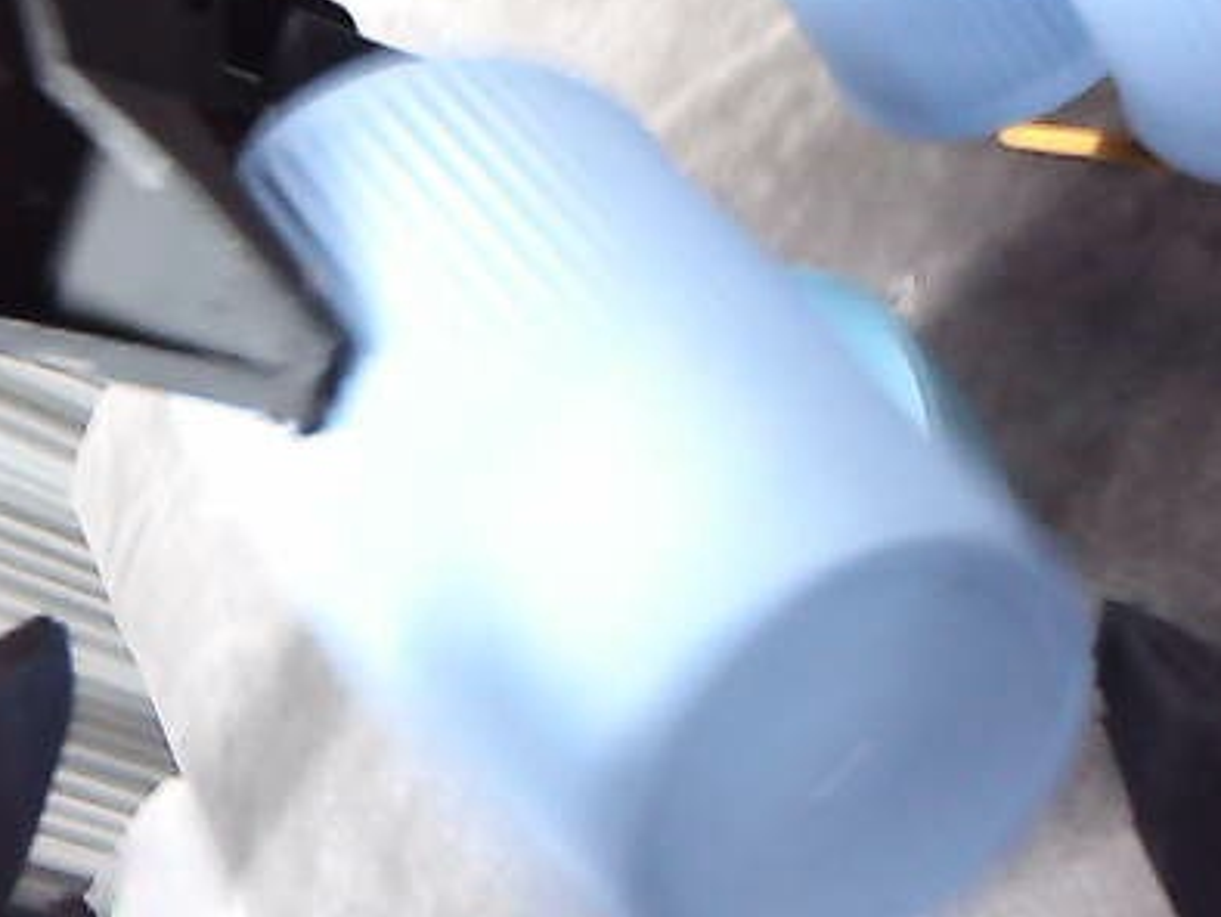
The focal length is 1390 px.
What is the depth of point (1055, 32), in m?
0.256
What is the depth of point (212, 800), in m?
0.492
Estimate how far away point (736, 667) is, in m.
0.140
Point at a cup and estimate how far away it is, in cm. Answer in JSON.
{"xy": [624, 574], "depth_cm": 14.6}
